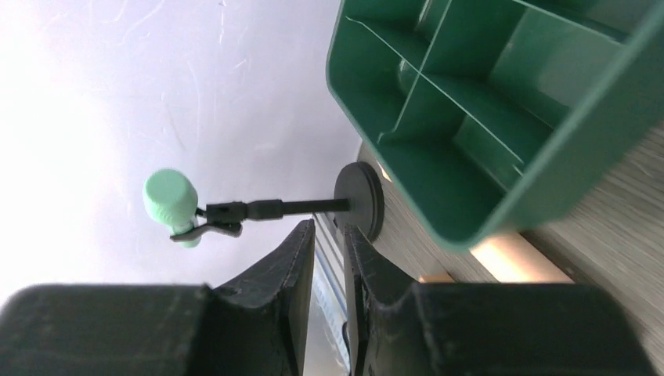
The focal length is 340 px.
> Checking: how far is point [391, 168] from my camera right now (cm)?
24.2cm, roughly.
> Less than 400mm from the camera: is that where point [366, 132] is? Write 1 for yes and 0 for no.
1
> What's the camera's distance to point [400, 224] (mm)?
Maybe 368mm.
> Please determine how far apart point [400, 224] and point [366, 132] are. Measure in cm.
Somewhere around 13.8cm.
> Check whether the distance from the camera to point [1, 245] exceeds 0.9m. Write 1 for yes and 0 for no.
0
